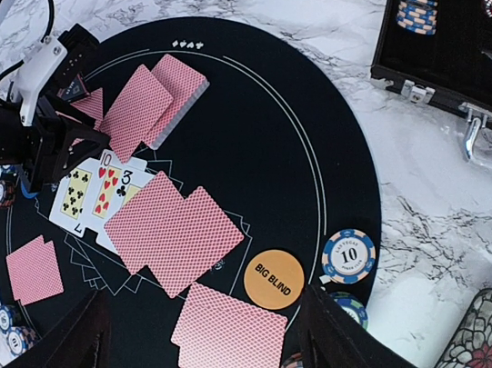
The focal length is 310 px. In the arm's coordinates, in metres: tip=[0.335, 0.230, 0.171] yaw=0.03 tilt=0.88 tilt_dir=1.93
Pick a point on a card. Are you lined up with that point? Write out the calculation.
Card: pixel (143, 100)
Going straight down, the gripper lands at: (276, 278)
Offset right in the picture: about -0.118 m
Offset up in the picture: about 0.174 m
Picture right, in the arm's axes = (cos(yaw), sin(yaw)) = (cos(0.03), sin(0.03)) = (1.000, 0.030)
Picture up, in the arm's axes = (-sin(yaw), cos(yaw)) = (-0.030, 1.000)
Move = offset right * picture right + offset up * picture up = -0.118 * (1.000, 0.030) + 0.174 * (-0.030, 1.000) = (-0.123, 0.170) m
New position = tip + move = (0.335, 0.230) + (-0.123, 0.170) = (0.212, 0.400) m
Distance to move = sqrt((-0.123)^2 + 0.170^2) = 0.210 m
Lined up (within 0.02 m)? 0.210 >= 0.02, so no
